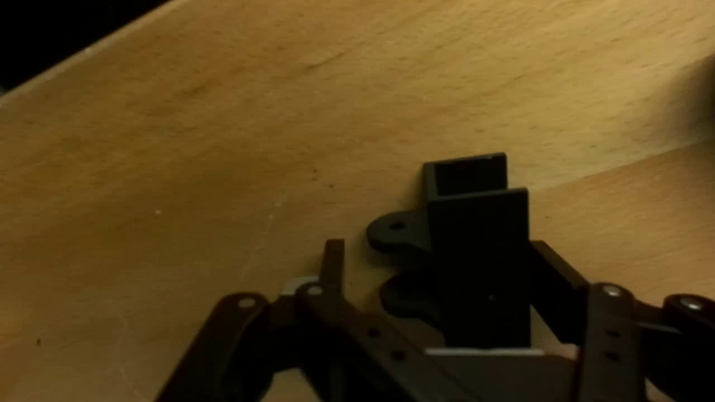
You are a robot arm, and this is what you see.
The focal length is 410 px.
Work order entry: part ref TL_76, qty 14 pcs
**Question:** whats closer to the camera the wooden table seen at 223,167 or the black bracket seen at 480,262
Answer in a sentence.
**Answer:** Weighing the wooden table seen at 223,167 against the black bracket seen at 480,262 for camera distance, the nearer is the black bracket.

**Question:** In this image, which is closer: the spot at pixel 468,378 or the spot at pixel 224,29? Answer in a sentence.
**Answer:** Of the spot at pixel 468,378 and the spot at pixel 224,29, the lower depth value goes to the spot at pixel 468,378.

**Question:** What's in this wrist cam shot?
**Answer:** A black part with a rectangular, open-topped body and rounded side tabs sits between dark gripper fingers on a light wooden surface.

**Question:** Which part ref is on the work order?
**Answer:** The part ref is TL_76.

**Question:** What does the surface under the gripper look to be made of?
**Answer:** Light-coloured wood

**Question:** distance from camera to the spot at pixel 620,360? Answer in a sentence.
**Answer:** The spot at pixel 620,360 is at a depth of 84 millimeters.

